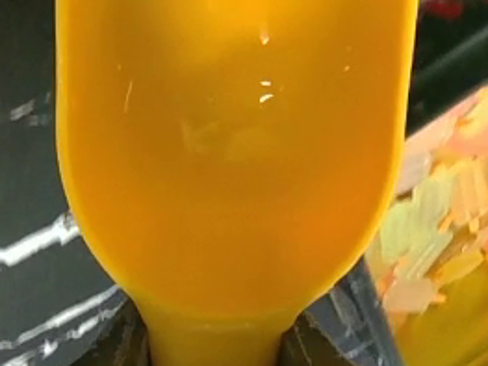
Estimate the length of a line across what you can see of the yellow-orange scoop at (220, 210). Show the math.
Physical size ~ 5.0 cm
Edge pixels: (71, 208), (383, 213)
Size in pixels = sqrt((383 - 71)**2 + (213 - 208)**2) = 312 px
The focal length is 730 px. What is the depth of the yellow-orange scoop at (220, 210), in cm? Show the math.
Depth = focal length * physical size / size in pixels = 730 * 5.0 / 312 = 11.7 cm
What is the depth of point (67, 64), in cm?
11.5
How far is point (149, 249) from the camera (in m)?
0.115
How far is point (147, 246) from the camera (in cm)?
11.5
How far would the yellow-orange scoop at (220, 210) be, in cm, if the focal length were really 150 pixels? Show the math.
Depth = focal length * physical size / size in pixels = 150 * 5.0 / 312 = 2.4 cm
